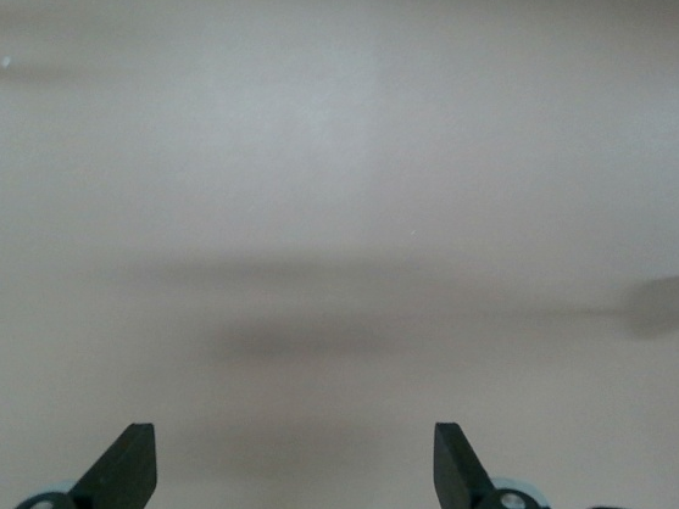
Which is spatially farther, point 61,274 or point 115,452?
point 61,274

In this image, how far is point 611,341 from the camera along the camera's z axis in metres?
0.625

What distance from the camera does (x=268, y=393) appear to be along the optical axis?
1.968ft

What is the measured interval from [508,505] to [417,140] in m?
0.488

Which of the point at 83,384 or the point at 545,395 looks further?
the point at 545,395

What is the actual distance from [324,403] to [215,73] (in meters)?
0.420

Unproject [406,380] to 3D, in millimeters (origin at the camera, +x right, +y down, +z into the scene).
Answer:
(86, 163, 611)

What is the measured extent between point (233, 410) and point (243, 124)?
1.165ft

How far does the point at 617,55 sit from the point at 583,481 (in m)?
0.559

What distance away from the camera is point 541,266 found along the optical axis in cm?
59.5

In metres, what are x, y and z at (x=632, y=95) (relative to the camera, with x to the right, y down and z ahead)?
(0.345, -0.188, 0.563)

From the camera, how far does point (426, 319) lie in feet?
1.961

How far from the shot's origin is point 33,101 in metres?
0.506

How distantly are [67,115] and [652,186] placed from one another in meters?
0.695

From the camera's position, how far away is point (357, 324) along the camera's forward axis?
23.28 inches

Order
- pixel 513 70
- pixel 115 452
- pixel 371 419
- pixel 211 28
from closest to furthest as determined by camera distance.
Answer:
pixel 115 452, pixel 211 28, pixel 513 70, pixel 371 419

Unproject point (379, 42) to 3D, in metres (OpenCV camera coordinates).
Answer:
(0.045, -0.237, 0.526)

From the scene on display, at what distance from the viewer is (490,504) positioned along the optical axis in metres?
0.105

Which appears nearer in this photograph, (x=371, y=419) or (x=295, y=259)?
(x=295, y=259)

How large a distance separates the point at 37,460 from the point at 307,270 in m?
0.427

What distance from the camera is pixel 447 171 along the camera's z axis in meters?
0.561

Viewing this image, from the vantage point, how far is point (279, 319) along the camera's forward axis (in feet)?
1.908

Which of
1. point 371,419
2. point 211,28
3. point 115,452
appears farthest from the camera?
point 371,419
